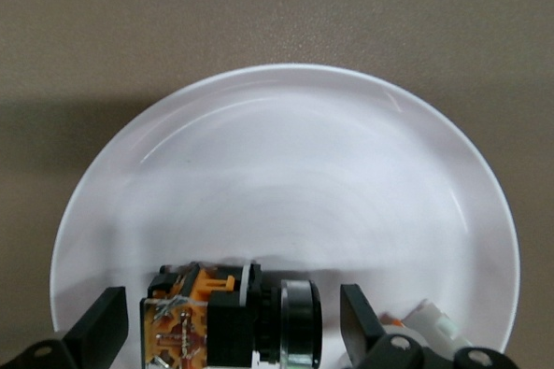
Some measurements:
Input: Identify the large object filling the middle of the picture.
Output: a white plate
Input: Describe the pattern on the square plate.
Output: The plate is round rather than square, and it is plain white with no pattern.
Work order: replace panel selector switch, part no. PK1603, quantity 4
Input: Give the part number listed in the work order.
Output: PK1603
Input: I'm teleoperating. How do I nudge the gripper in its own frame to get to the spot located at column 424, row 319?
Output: 0.084m to the right, 0.010m down, 0.008m back
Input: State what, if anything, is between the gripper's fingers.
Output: a black and orange switch-like component
